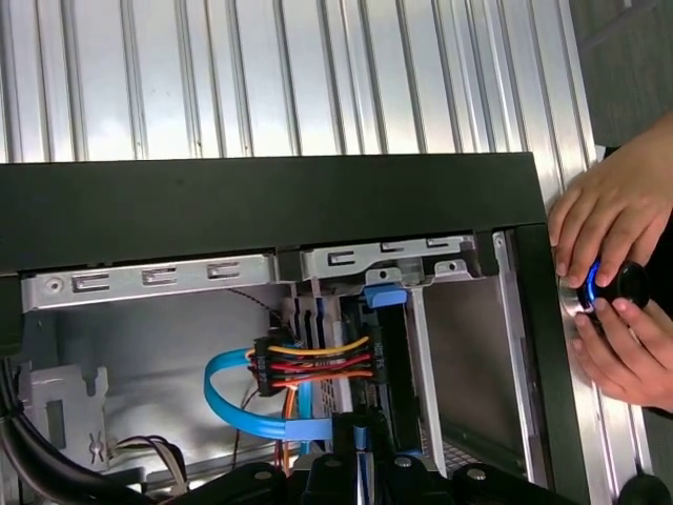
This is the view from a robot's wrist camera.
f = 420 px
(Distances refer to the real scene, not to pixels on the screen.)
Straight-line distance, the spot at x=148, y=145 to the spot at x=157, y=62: 68 mm.
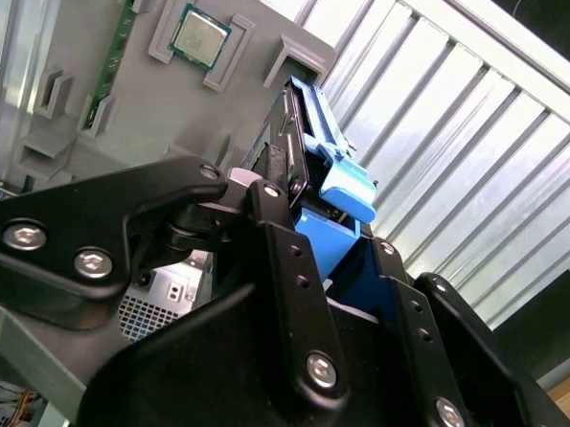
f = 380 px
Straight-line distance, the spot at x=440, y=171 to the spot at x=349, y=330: 332 mm.
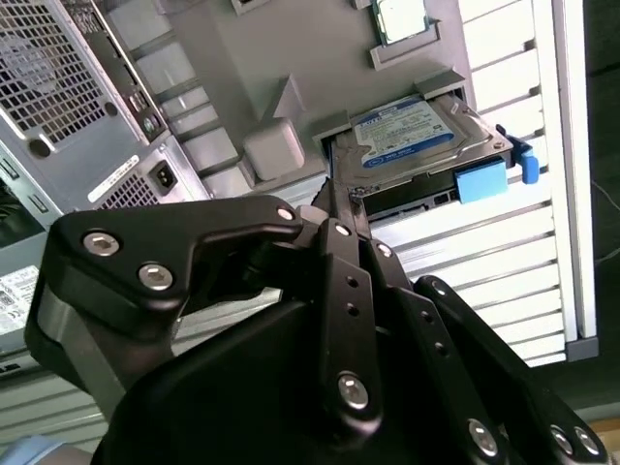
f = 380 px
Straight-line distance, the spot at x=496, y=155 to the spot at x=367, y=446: 183 mm.
